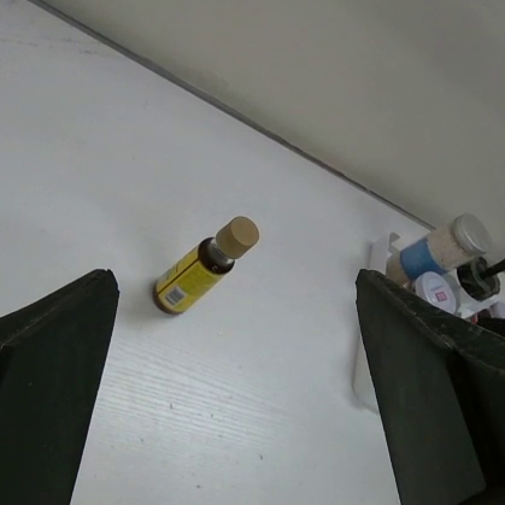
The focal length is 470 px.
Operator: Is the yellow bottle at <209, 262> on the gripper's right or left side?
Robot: left
